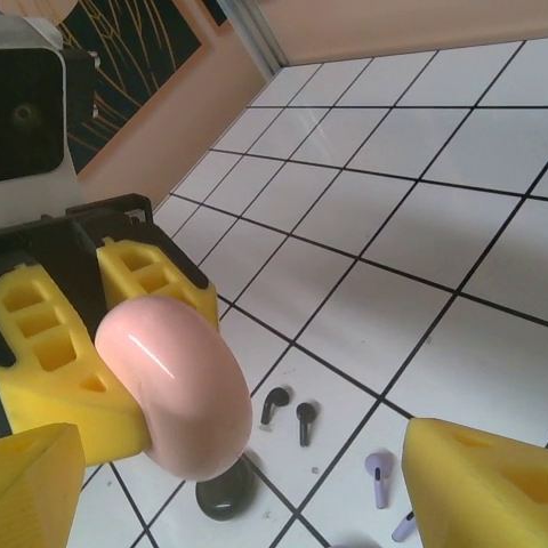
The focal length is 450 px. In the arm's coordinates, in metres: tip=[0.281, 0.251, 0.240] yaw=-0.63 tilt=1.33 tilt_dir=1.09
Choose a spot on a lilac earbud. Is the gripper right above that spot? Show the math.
Lilac earbud: pixel (378, 462)
Spot straight below the gripper: below the image
Error right in the image: about -0.032 m
Error up in the image: about 0.089 m
Image right, in the arm's axes = (cos(yaw), sin(yaw)) = (cos(-0.63), sin(-0.63)) = (0.808, -0.589)
Image up, in the arm's axes = (-sin(yaw), cos(yaw)) = (0.589, 0.808)
Move = error right * image right + error up * image up = -0.032 * (0.808, -0.589) + 0.089 * (0.589, 0.808) = (0.027, 0.091) m
New position = tip + move = (0.281, 0.251) + (0.027, 0.091) = (0.308, 0.342) m
Length of the move = sqrt(0.027^2 + 0.091^2) = 0.095 m
Lined up (within 0.02 m)? 0.095 >= 0.02, so no
